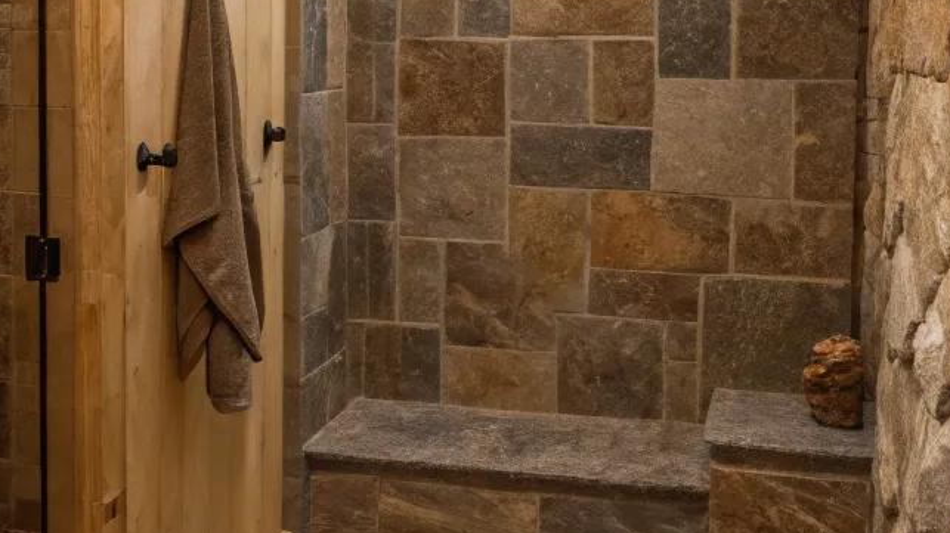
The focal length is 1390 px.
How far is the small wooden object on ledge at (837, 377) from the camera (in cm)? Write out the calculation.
Endpoints: (834, 335), (835, 430)
Physical size ~ 23.1 cm
Size in pixels = sqrt((835 - 834)**2 + (430 - 335)**2) = 95 px
Depth = focal length * physical size / size in pixels = 1390 * 23.1 / 95 = 338.0 cm
